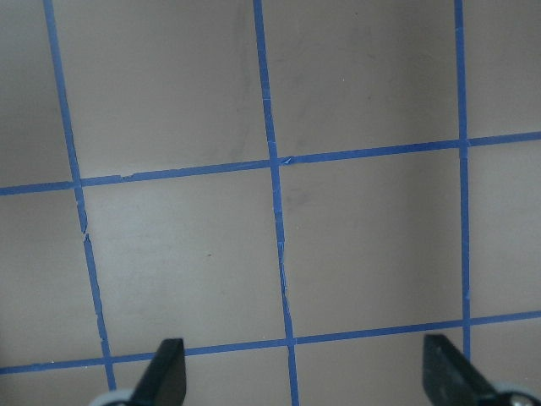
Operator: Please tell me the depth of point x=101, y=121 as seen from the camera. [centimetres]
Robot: Close to 47.1 cm.
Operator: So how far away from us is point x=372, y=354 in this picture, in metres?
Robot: About 0.529 m from the camera.
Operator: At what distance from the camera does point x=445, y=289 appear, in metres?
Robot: Its depth is about 0.516 m.
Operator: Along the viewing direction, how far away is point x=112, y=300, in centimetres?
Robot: Close to 50.7 cm.
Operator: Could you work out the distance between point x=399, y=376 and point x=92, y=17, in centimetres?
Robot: Roughly 59.7 cm in a straight line.
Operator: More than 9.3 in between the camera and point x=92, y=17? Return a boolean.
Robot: True
